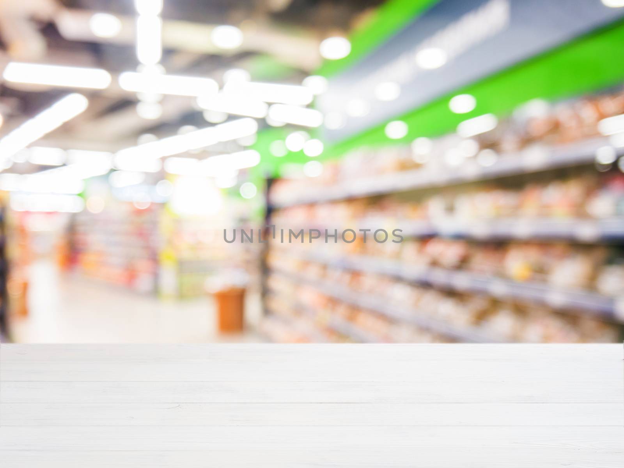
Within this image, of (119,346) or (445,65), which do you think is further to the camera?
(445,65)

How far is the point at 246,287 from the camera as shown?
656cm

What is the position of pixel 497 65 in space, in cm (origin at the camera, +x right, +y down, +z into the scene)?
(130, -118, 301)

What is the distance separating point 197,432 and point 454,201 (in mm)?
3075

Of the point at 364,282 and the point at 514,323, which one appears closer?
the point at 514,323

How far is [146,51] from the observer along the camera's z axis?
17.3ft

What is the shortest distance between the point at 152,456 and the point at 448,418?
390 millimetres

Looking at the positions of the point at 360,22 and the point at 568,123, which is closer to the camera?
the point at 568,123

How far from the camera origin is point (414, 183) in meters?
3.22

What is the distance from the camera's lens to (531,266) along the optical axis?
7.86ft

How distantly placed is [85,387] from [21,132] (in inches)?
481

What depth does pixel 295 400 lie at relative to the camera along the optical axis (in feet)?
2.12

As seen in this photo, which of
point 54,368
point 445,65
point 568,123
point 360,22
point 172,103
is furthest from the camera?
point 172,103

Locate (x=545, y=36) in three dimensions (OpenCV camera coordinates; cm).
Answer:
(143, -121, 262)

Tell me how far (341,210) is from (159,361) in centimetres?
373

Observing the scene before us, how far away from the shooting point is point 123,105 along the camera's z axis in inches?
421

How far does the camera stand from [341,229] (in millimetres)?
4250

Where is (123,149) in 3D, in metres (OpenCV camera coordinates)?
(-6.07, -2.73, 13.75)

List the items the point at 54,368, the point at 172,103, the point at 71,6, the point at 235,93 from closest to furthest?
1. the point at 54,368
2. the point at 71,6
3. the point at 235,93
4. the point at 172,103

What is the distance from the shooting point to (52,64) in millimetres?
6391

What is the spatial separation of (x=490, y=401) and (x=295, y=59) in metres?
6.43

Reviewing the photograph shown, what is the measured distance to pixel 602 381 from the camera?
723 millimetres

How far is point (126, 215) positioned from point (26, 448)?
1222 centimetres
